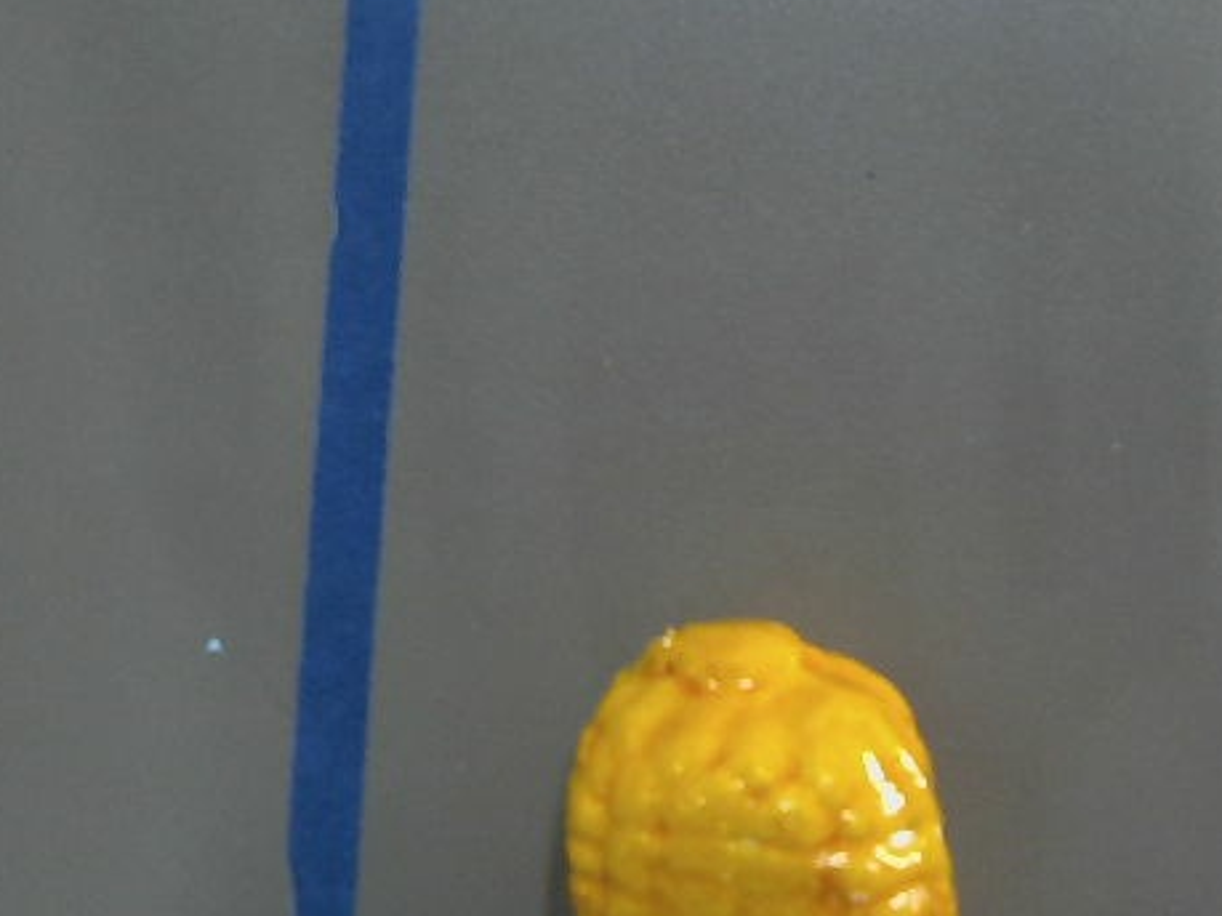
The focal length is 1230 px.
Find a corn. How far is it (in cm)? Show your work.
Pixel: (754, 813)
Opposite edges: (571, 789), (930, 789)
Span in the image = 930 − 571 = 359 px
Real span ≈ 4.3 cm
Depth = focal length × real span ÷ span in the image = 1230 × 4.3 ÷ 359 = 14.7 cm
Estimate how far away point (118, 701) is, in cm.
17.3
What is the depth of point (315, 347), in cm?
17.1
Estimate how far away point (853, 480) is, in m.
0.171
